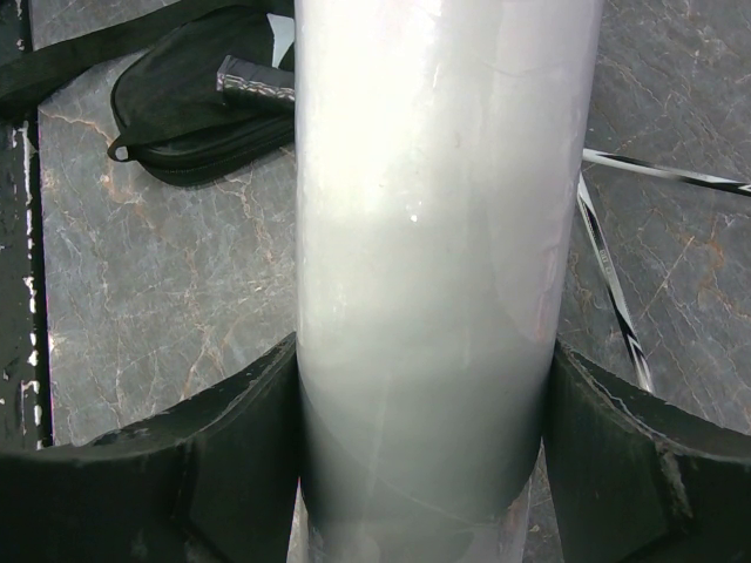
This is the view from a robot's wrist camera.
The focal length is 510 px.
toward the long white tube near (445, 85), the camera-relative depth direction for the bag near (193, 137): closer
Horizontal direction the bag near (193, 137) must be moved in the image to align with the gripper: right.
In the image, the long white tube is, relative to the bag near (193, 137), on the right.
